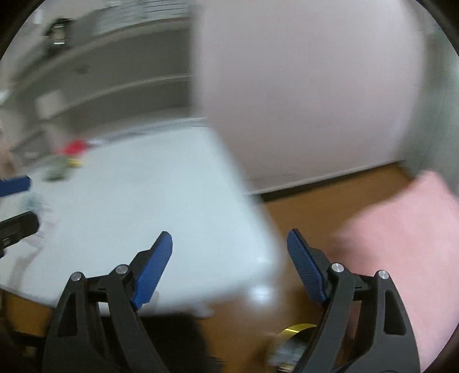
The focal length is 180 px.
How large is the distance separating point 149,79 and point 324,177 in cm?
115.4

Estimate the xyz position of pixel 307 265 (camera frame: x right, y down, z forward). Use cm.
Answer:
(4.1, 4.0, 8.0)

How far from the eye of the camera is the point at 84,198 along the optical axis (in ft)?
0.796

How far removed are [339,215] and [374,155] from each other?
31.22 inches

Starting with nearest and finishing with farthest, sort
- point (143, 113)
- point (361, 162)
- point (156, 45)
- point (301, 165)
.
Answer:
point (156, 45), point (143, 113), point (301, 165), point (361, 162)

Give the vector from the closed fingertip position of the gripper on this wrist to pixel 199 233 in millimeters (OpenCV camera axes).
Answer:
(-38, 19, 85)

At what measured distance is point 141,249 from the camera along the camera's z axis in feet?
0.626

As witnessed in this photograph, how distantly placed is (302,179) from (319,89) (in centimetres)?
55.2

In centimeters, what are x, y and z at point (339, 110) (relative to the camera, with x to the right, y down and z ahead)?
(59.7, -43.3, 76.0)

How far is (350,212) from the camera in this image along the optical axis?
983 mm

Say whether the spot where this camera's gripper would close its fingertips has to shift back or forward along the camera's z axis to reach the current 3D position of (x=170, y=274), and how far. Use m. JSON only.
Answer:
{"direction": "forward", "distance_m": 0.042}

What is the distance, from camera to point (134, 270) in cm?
7.1

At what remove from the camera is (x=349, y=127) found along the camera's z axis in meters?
0.871

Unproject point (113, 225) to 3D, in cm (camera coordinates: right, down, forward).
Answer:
(-16.9, 5.1, 21.2)

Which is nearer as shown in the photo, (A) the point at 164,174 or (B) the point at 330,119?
(A) the point at 164,174

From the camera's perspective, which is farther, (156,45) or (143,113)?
(143,113)

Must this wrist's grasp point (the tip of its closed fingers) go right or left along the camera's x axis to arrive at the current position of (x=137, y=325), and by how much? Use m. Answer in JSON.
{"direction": "left", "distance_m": 0.033}

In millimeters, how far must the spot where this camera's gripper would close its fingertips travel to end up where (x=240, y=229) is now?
94

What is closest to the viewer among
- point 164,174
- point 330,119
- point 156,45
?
point 164,174

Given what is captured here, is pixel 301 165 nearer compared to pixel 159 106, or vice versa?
pixel 159 106

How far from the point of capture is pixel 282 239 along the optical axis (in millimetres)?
861

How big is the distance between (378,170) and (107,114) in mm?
2229

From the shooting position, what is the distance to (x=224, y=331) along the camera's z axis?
20.71 inches

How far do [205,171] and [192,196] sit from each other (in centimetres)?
6.3

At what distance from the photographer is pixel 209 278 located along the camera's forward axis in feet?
0.562

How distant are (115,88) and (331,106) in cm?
95.9

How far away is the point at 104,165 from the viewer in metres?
0.318
